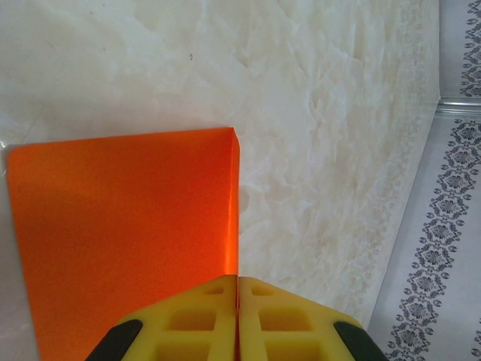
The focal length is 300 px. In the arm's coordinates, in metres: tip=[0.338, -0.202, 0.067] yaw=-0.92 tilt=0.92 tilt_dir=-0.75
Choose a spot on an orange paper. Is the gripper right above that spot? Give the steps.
Orange paper: pixel (125, 219)
Spot straight below the gripper: (205, 273)
Error right in the image ≈ -0.015 m
Error up in the image ≈ 0.019 m
Image right, in the arm's axes = (cos(yaw), sin(yaw)) = (cos(-0.92), sin(-0.92)) = (0.606, -0.796)
Image up, in the arm's axes = (-sin(yaw), cos(yaw)) = (0.796, 0.606)
Move = error right · image right + error up · image up = -0.015 · (0.606, -0.796) + 0.019 · (0.796, 0.606) = (0.006, 0.023) m
New position = tip + move = (0.338, -0.202) + (0.006, 0.023) = (0.344, -0.179) m
Distance to move = √(0.006² + 0.023²) = 0.024 m
Lined up (within 0.02 m)? 0.024 ≥ 0.02, so no
